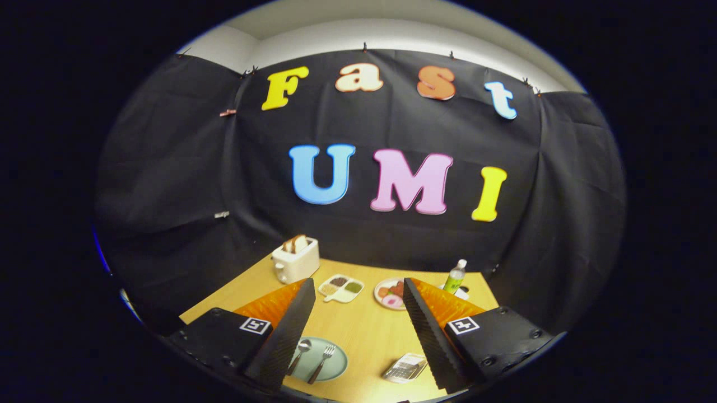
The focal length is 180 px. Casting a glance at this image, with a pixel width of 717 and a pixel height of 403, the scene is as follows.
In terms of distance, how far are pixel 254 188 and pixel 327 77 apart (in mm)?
831

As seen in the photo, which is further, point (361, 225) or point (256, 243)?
point (256, 243)

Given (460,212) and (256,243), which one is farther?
(256,243)

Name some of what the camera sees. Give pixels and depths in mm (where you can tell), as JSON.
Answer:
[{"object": "wire holder", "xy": [405, 368]}, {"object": "round pale green plate", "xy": [330, 366]}, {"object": "white divided dish", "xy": [340, 289], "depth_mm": 687}, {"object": "small green bottle", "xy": [455, 275], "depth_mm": 552}, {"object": "wooden worktop", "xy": [364, 330], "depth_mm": 469}, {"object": "spoon", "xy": [302, 348]}]

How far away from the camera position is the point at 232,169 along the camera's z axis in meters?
0.894

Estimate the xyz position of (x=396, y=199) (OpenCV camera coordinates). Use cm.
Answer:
(15.5, -4.9, 83.0)

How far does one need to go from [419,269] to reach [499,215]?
540 mm

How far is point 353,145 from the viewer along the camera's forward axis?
792mm

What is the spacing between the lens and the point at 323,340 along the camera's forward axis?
1.347 feet

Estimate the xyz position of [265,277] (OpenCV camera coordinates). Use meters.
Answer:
(-0.455, 0.371, 0.717)

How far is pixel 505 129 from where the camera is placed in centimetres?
61.9

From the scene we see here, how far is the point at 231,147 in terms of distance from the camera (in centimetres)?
85.1

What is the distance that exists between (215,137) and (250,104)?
12.71 inches

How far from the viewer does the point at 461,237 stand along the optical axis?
2.697 feet

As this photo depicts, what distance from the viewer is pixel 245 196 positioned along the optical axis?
975mm

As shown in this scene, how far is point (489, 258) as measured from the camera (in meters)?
0.823

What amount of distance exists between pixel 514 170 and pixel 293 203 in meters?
1.183
